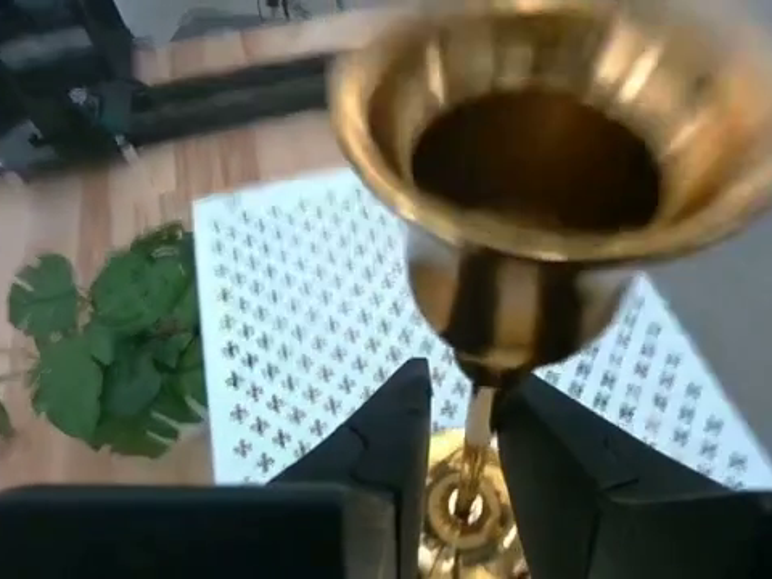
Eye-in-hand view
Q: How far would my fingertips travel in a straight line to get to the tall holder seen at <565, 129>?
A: 5.3 cm
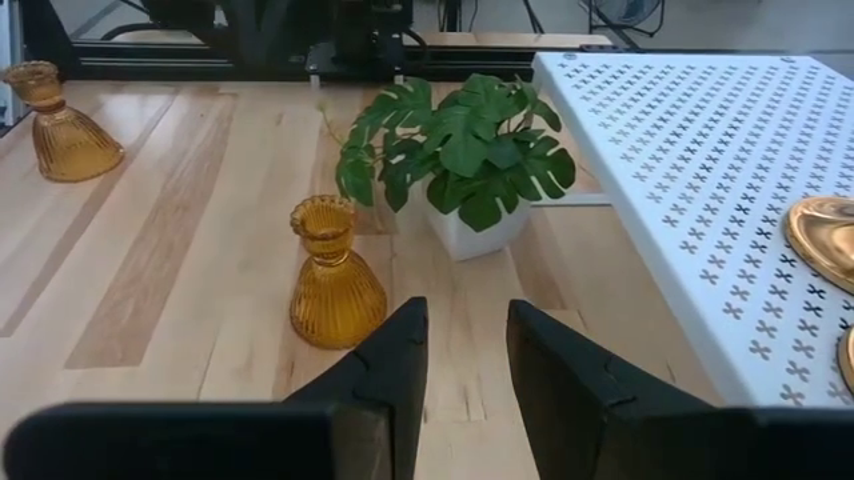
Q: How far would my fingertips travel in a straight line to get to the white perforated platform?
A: 21.8 cm
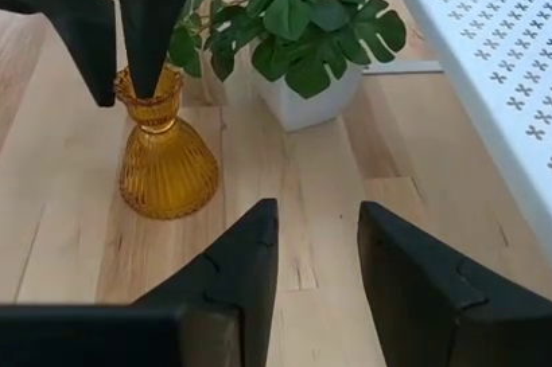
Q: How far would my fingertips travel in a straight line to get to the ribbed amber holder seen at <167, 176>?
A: 19.2 cm
